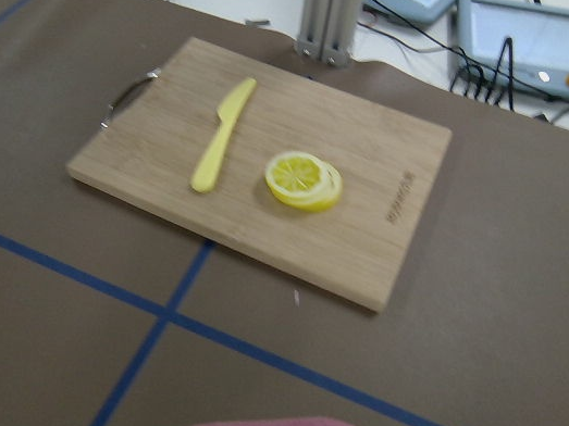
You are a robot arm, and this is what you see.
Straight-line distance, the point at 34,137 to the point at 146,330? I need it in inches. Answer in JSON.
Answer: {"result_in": 10.2}
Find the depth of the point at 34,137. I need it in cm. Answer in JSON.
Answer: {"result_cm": 52.5}
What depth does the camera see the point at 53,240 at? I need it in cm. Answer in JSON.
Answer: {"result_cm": 45.4}
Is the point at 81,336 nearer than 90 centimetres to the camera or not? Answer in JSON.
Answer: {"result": true}
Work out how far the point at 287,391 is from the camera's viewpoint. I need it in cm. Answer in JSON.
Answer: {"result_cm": 39.0}
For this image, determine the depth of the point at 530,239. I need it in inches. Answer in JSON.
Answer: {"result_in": 19.4}
